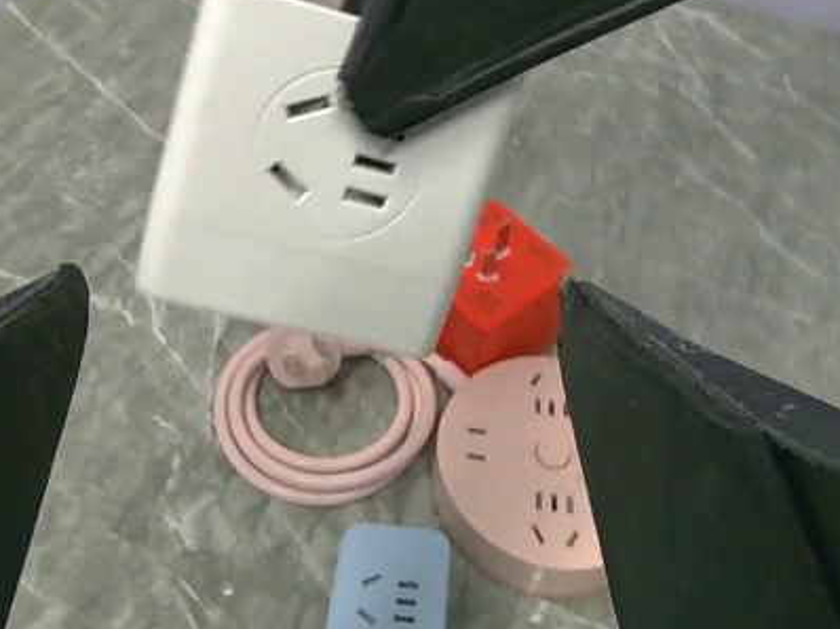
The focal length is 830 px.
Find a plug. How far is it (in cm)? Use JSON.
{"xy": [315, 224], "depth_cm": 14.7}
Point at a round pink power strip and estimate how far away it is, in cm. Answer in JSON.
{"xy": [511, 499], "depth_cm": 34.0}
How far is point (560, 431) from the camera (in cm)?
36.2
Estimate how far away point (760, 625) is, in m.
0.075
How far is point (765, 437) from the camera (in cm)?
7.8
